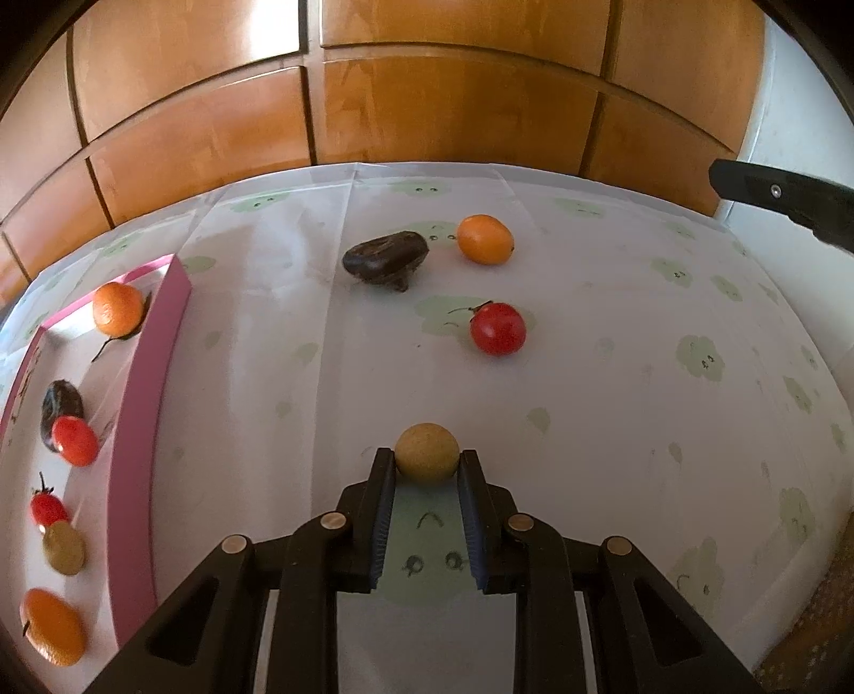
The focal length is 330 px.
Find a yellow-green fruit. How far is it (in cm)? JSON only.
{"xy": [425, 449], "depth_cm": 10.8}
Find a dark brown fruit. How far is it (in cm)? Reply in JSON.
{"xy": [389, 259], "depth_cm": 17.2}
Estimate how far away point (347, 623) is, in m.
0.087
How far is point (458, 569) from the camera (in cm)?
10.3
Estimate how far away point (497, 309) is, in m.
0.158
